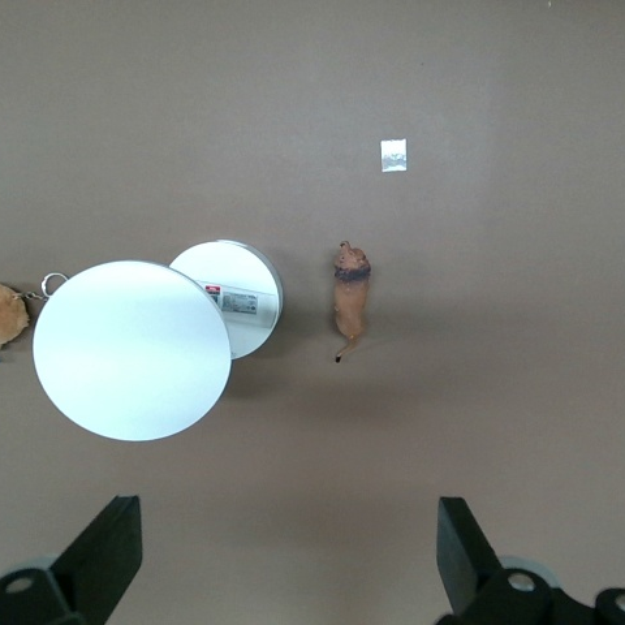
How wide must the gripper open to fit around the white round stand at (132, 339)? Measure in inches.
Probably around 4.6 in.

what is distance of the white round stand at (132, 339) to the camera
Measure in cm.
Looks like 30.7 cm.

